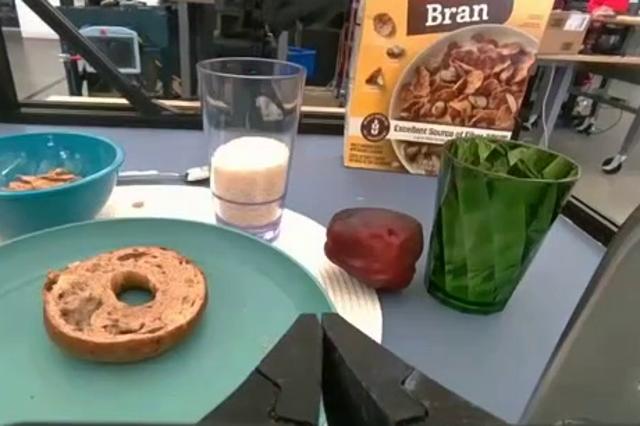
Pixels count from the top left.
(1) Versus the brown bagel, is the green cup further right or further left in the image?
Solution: right
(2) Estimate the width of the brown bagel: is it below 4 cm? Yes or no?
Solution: No
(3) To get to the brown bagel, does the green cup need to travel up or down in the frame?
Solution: down
